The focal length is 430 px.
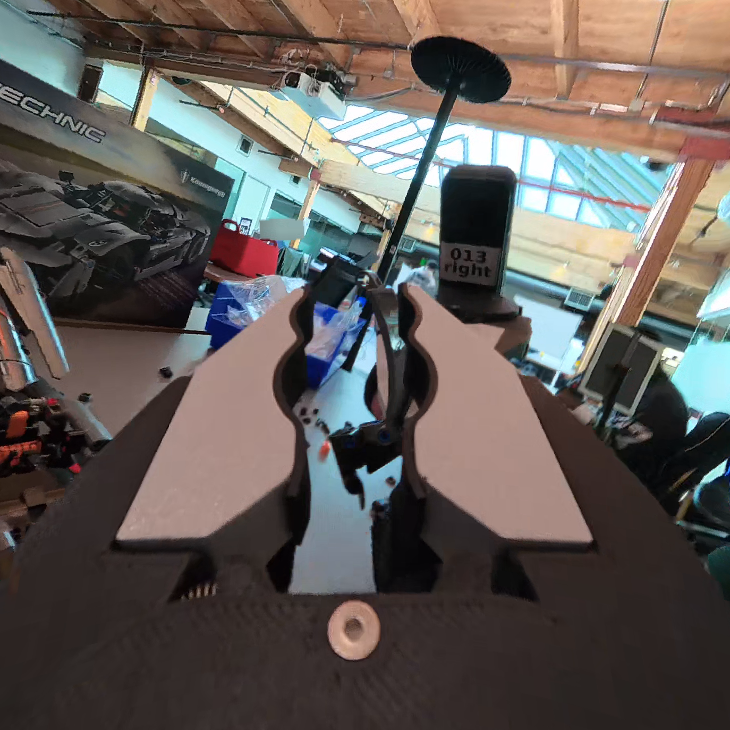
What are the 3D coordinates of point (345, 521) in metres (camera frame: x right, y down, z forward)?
(-0.016, 0.122, 0.354)

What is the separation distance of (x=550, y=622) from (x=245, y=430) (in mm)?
55

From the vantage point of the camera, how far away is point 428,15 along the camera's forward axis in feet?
11.683

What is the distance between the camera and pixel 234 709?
0.046 metres

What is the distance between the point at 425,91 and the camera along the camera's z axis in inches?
171.70

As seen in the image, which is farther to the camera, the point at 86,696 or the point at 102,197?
the point at 102,197

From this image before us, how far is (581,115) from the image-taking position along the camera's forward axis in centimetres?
376.5

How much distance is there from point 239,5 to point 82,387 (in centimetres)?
595.0

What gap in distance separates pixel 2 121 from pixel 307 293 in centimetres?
50.8

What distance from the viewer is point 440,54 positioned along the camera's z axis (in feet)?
4.978

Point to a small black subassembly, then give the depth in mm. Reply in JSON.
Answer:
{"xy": [363, 441], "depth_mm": 177}

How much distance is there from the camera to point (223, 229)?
2.830 metres

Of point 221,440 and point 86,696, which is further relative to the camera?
point 221,440

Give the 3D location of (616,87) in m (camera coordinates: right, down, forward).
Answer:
(2.195, -2.443, 3.598)

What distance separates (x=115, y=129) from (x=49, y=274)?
19.5 centimetres

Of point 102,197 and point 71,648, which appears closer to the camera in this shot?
point 71,648

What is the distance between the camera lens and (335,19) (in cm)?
422.6

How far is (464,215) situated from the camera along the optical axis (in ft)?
0.876
